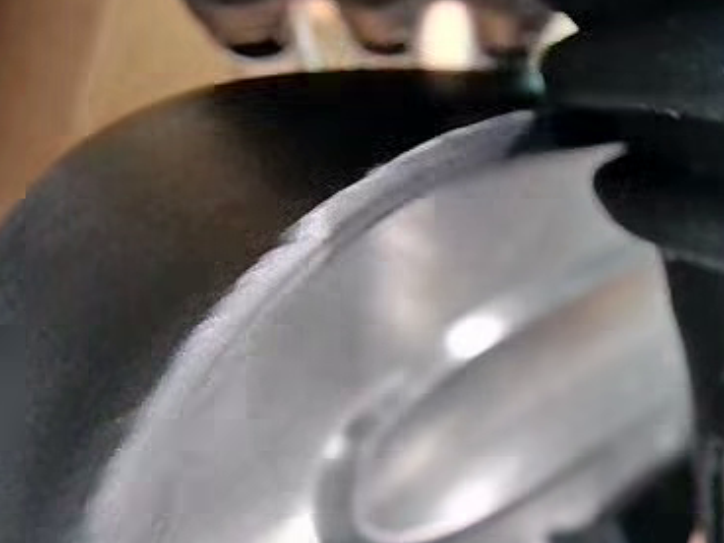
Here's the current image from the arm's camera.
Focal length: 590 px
Estimate depth: the surface at (172, 119). -> Around 9cm.
what is distance of the surface at (213, 115) to the camera -> Looks like 9cm.
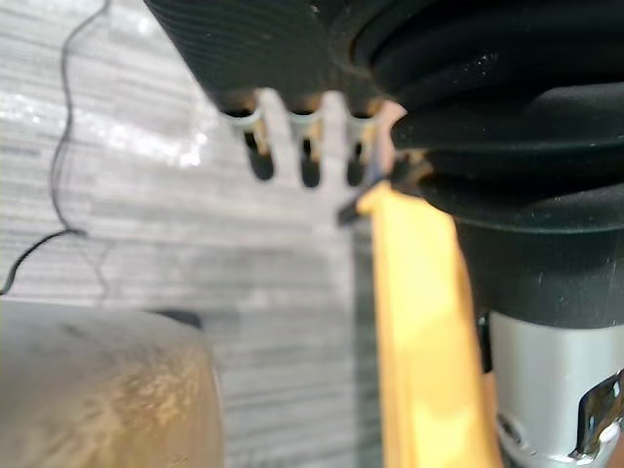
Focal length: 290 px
Estimate depth: the surface at (503, 262). -> Around 7cm.
what is distance of the surface at (597, 389) to the camera -> Looks like 7cm.
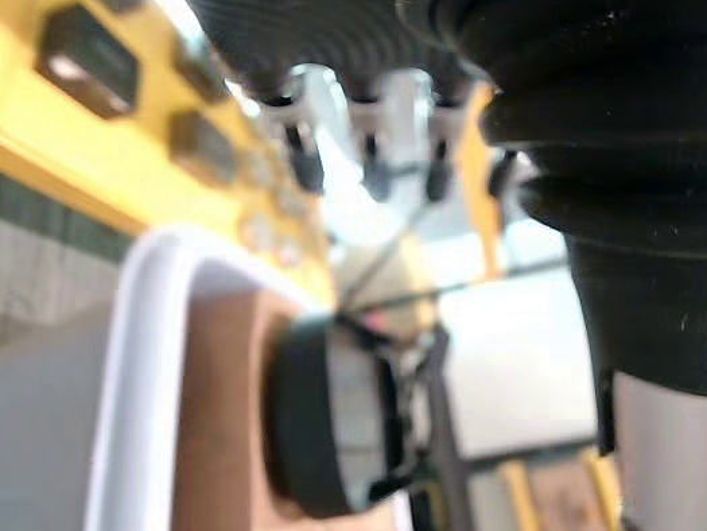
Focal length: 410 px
Estimate depth: the surface at (6, 403). -> Around 21cm.
what is distance of the surface at (626, 258) to the camera -> Looks like 9cm.
